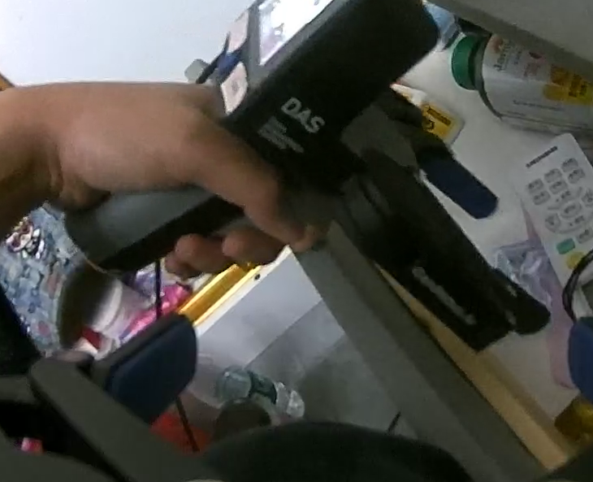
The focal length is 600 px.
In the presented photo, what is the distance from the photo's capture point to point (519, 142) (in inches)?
14.39

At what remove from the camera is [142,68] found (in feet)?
2.110

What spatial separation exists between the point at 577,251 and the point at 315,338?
642mm

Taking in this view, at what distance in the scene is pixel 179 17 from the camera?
24.40 inches

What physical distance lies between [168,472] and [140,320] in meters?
0.896

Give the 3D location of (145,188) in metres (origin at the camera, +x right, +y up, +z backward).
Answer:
(-0.058, 0.019, -0.224)

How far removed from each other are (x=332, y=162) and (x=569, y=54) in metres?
0.103

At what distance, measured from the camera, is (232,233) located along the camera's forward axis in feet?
0.770

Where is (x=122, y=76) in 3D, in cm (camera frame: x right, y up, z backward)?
(-20.1, 17.9, -64.1)

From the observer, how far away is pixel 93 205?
9.47 inches

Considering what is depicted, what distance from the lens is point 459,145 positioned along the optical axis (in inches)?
15.90

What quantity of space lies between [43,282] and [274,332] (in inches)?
14.69

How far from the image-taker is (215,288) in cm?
88.3

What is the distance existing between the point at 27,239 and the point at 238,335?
37.9 centimetres

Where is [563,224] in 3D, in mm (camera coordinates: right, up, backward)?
(146, 7, -308)

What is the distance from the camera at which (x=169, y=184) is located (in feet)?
0.718

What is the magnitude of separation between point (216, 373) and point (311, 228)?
596 mm

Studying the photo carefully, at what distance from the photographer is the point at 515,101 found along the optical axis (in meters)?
0.341
